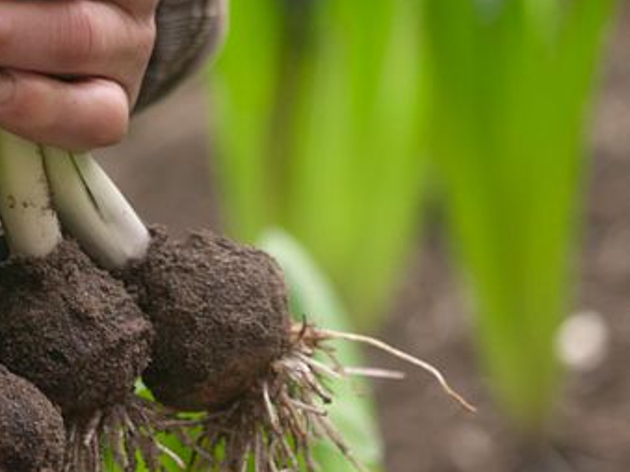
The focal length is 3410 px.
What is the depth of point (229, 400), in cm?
79.3
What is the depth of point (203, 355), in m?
0.770
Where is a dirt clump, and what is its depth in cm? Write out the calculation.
Pixel: (67, 331)
Opposite edges: (2, 262), (131, 400)
Span in the image = sqrt((131 - 2)^2 + (400 - 262)^2) = 189 px
Real span: about 4.2 cm
Distance = focal length * real span / span in the image = 3410 * 4.2 / 189 = 75.8 cm
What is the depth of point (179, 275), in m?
0.778
